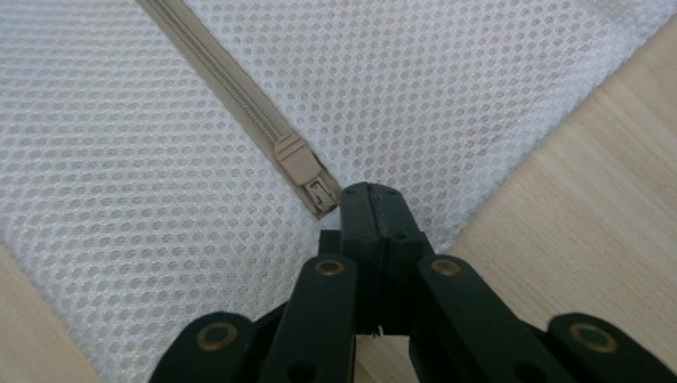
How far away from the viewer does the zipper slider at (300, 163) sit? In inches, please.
4.6 in
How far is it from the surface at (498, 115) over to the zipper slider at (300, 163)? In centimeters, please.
6.9 cm
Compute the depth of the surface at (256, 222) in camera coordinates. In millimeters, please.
114 mm
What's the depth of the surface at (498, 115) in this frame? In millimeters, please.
117 mm
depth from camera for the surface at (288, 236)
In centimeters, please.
10.5 cm
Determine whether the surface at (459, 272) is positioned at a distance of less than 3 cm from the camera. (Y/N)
N
